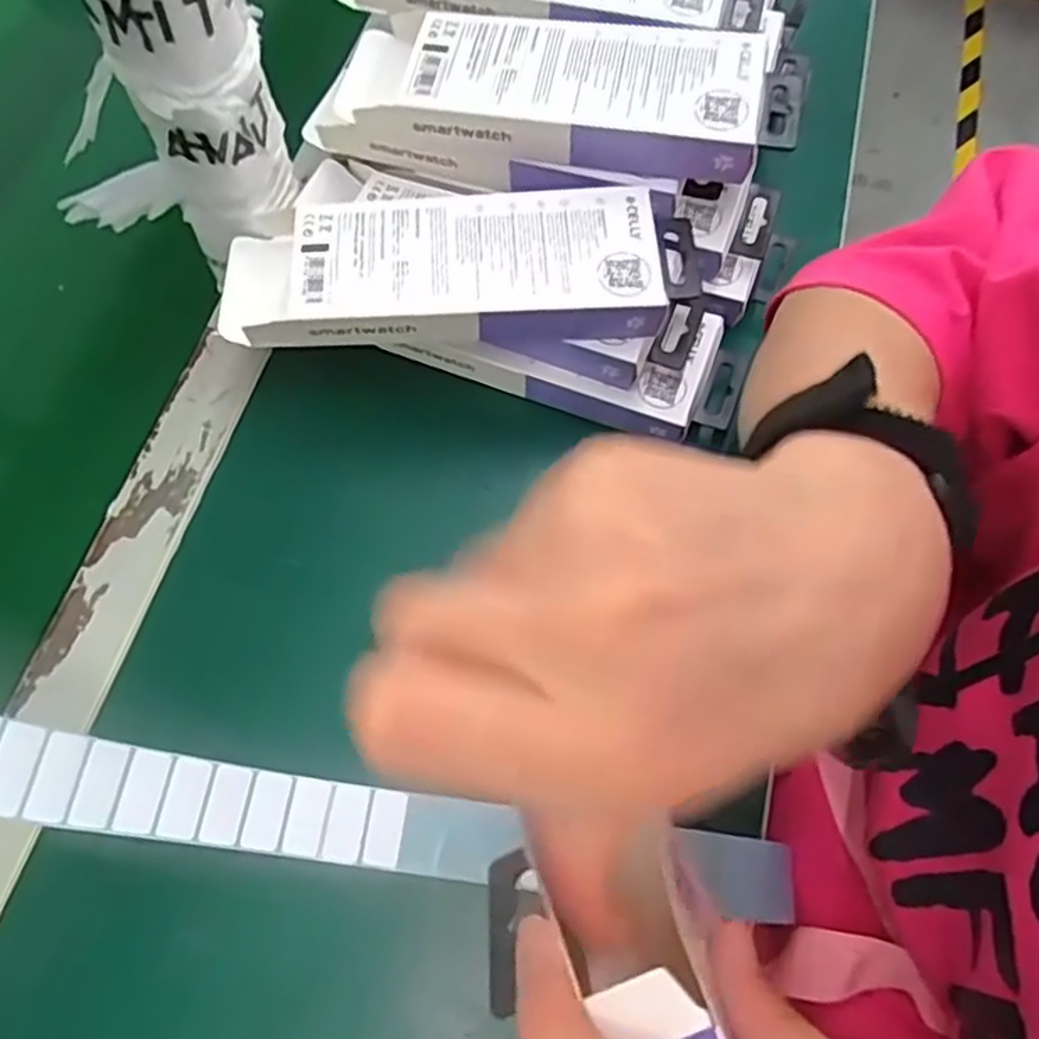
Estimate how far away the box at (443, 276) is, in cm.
37.4
